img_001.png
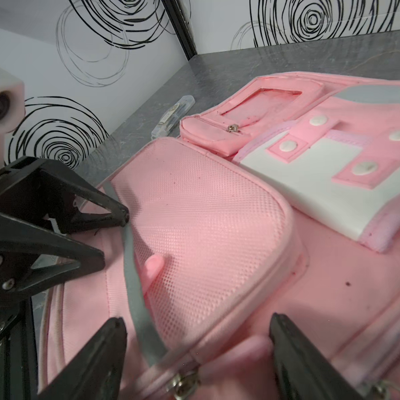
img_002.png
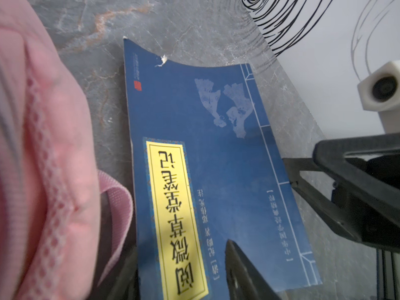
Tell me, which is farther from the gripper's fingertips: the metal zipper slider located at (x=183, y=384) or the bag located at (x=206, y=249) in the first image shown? bag
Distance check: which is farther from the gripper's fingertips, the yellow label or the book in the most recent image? book
